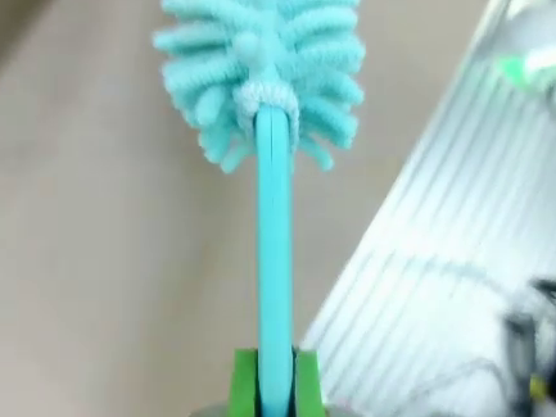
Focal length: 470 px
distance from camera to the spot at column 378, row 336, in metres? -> 0.643 m
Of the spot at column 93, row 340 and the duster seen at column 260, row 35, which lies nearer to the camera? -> The duster seen at column 260, row 35
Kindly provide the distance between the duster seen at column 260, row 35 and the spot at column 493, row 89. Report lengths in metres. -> 0.682 m
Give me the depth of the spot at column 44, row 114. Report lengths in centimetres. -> 40.7 cm
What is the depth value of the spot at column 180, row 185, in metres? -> 0.438 m
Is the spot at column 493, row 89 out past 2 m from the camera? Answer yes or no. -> No
